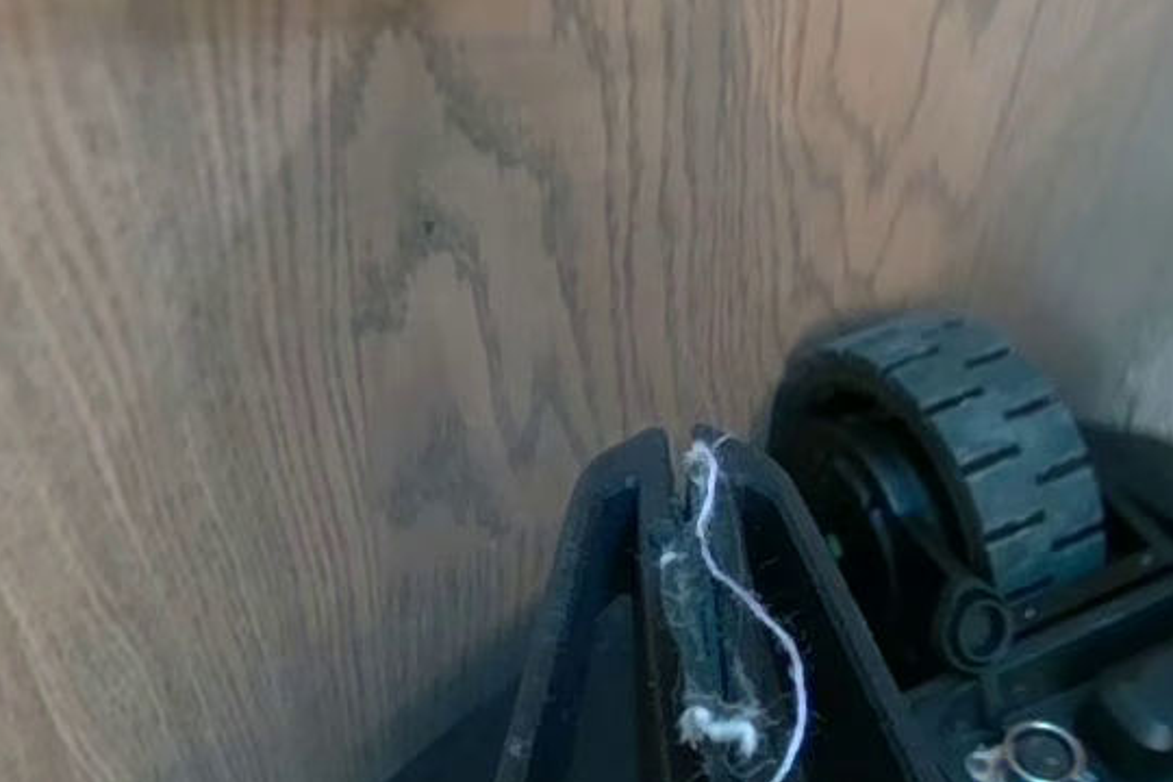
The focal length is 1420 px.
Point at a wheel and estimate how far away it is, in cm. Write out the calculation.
Location: (928, 444)
Edge pixels: (858, 328), (1024, 609)
Apparent span = sqrt((1024 - 858)^2 + (609 - 328)^2) = 326 px
Physical span: about 11.7 cm
Distance = focal length * physical span / apparent span = 1420 * 11.7 / 326 = 51.0 cm
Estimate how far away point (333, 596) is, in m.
0.53
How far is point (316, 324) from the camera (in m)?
0.44
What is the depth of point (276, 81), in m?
0.37
